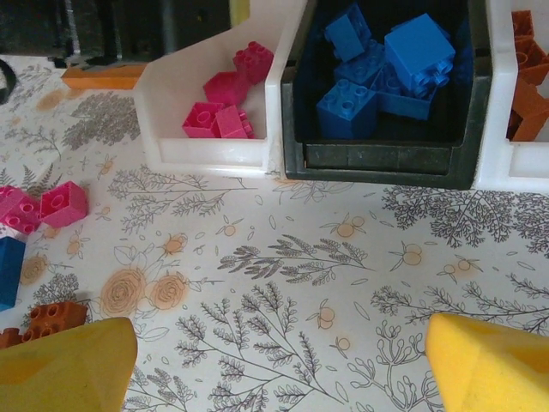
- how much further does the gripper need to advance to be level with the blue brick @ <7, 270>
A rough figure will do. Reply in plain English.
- The gripper's remaining advance to be level with the blue brick @ <7, 270> is 17 cm.
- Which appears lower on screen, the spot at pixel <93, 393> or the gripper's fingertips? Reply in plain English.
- In the picture, the spot at pixel <93, 393> appears lower than the gripper's fingertips.
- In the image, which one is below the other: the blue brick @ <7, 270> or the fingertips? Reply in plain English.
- The fingertips appear below the blue brick @ <7, 270> in the image.
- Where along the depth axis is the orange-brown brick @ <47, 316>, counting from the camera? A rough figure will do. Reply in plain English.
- Relative to the camera, the orange-brown brick @ <47, 316> sits at a depth of 25 cm.
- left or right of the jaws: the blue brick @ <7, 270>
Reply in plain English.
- With the gripper as reference, the blue brick @ <7, 270> sits to the left.
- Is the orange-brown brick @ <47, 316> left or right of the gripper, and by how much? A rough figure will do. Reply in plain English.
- The left/right displacement of the orange-brown brick @ <47, 316> relative to the tool tip is 17 cm left.
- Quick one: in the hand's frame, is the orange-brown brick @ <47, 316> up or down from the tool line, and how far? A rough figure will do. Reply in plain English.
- The TCP, moving up or down in the tool frame to center on the orange-brown brick @ <47, 316>, needs to go 11 cm down.
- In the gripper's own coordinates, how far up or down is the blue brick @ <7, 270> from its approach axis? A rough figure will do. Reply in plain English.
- The up/down offset of the blue brick @ <7, 270> from the tool axis, in the tool frame, is 10 cm down.
